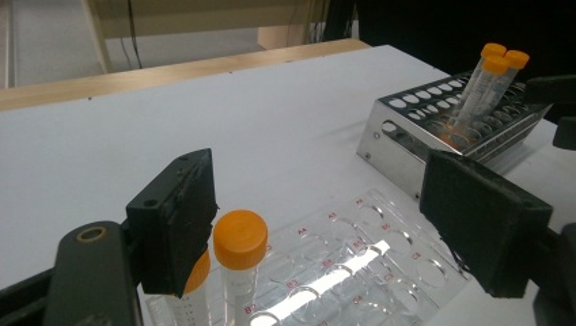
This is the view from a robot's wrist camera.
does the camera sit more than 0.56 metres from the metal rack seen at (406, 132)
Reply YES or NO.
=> NO
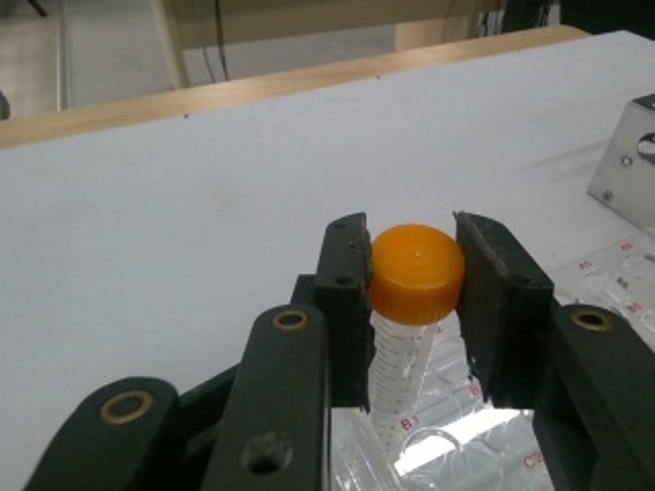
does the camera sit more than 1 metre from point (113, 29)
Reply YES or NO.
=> YES
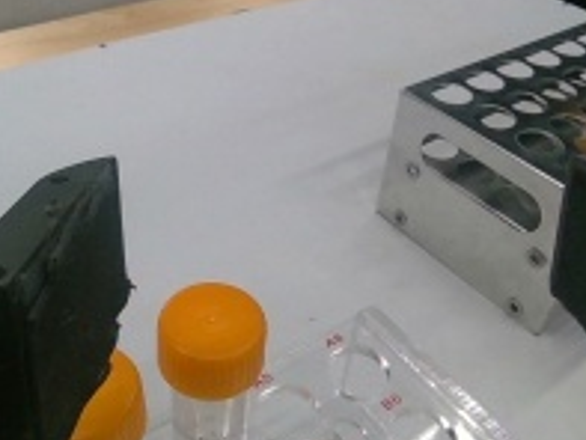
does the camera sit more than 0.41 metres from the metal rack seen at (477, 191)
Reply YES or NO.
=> NO
